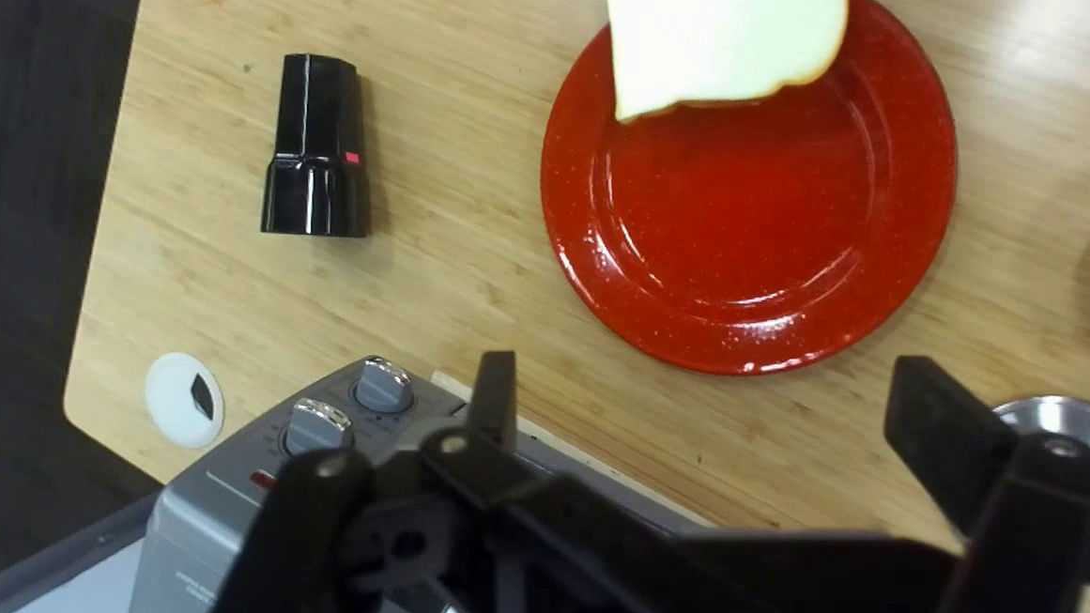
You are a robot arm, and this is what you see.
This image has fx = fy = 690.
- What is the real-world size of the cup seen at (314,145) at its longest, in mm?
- It's 130 millimeters long.
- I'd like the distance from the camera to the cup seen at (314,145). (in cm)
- I'd estimate 49.7 centimeters.
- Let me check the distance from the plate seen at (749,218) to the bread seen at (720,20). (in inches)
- Somewhere around 5.1 inches.
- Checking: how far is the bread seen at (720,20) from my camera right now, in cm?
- It's 38.8 centimeters away.
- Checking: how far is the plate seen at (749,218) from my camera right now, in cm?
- That's 45.7 centimeters.
